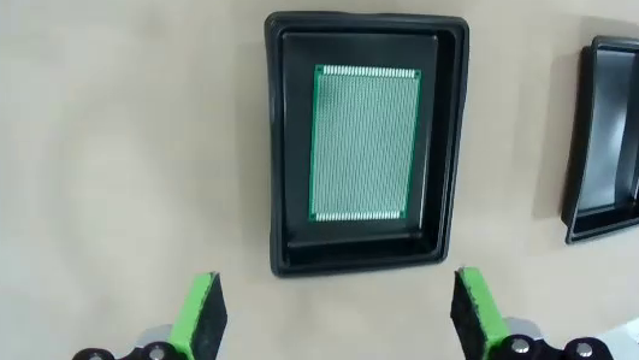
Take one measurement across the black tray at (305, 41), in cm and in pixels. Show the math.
Actual size: about 13.4 cm
Edges: (271, 143), (457, 143)
Size in pixels = 457 - 271 = 186 px
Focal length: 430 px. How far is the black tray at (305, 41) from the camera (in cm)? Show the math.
Distance = focal length * actual size / size in pixels = 430 * 13.4 / 186 = 31.0 cm
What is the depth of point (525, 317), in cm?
41.9
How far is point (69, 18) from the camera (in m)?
0.260
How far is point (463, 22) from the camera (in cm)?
28.0
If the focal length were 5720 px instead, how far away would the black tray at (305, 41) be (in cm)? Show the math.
Distance = focal length * actual size / size in pixels = 5720 * 13.4 / 186 = 412.1 cm
